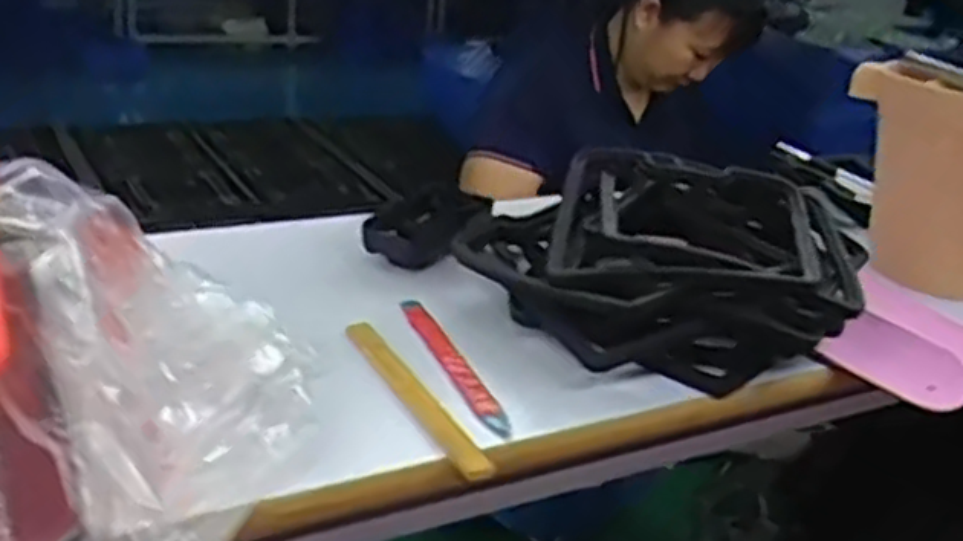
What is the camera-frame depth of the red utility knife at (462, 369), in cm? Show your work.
Edges: (405, 301), (508, 437)
True span across the line of sight ~ 9.4 cm
Span in pixels = sqrt((508 - 405)**2 + (437 - 301)**2) = 171 px
Focal length ~ 990 px
Distance = focal length * true span / span in pixels = 990 * 9.4 / 171 = 54.4 cm
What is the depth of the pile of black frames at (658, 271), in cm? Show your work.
Edges: (463, 229), (863, 309)
True span across the line of sight ~ 24.7 cm
Span in pixels = sqrt((863 - 463)**2 + (309 - 229)**2) = 408 px
Distance = focal length * true span / span in pixels = 990 * 24.7 / 408 = 59.9 cm
